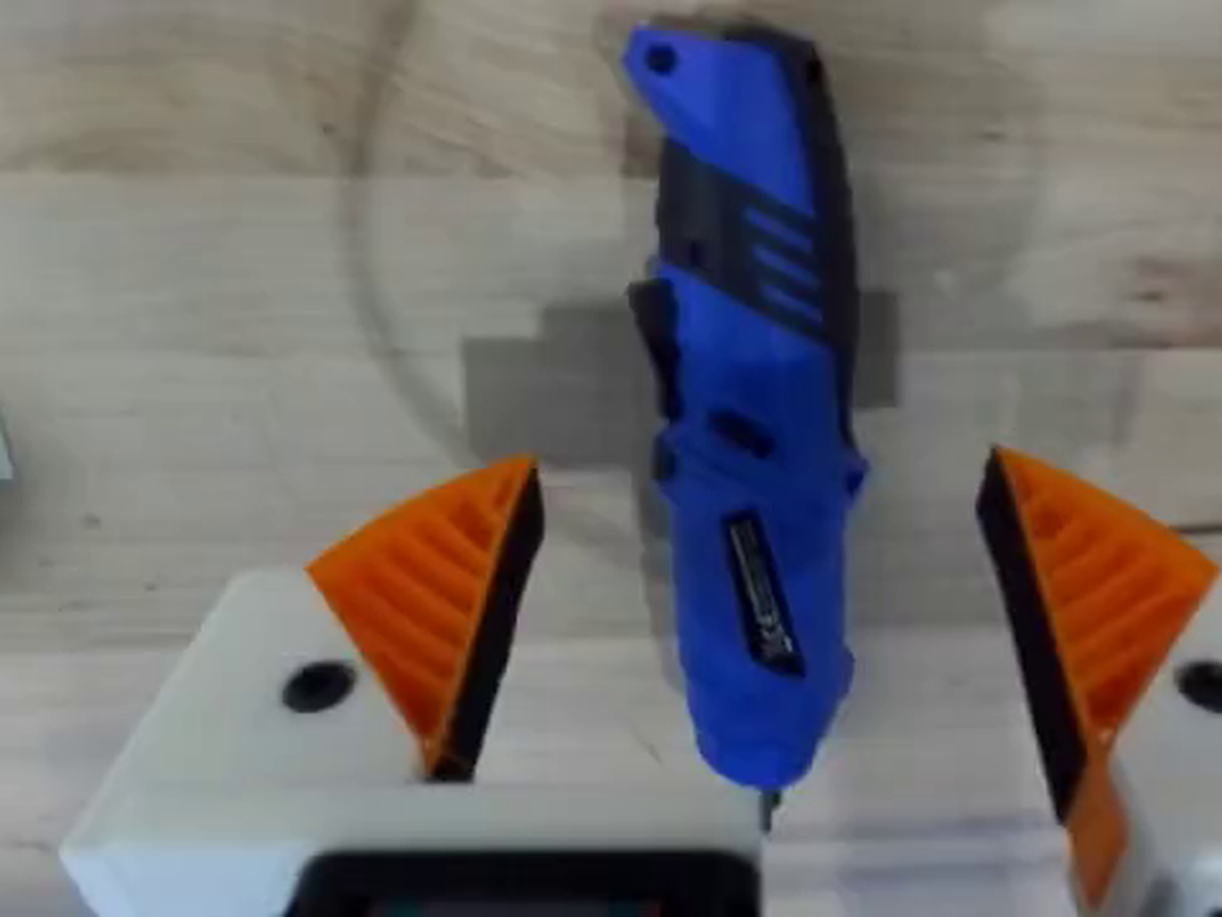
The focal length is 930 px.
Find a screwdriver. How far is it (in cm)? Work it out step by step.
Location: (757, 304)
Edges: (661, 412), (852, 405)
Size in pixels = sqrt((852 - 661)^2 + (412 - 405)^2) = 191 px
Physical size ≈ 4.7 cm
Distance = focal length * physical size / size in pixels = 930 * 4.7 / 191 = 22.9 cm
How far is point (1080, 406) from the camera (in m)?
0.270
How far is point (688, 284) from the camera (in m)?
0.214
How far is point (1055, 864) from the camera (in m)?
0.339
